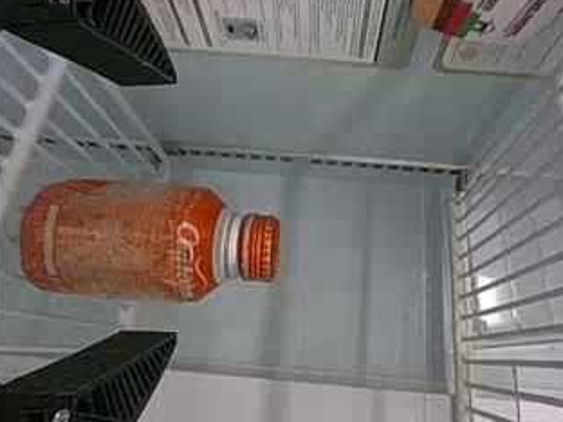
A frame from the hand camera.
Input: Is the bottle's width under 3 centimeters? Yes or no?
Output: No
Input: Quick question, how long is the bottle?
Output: 13.0 centimeters
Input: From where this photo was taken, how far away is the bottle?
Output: 19.3 centimeters
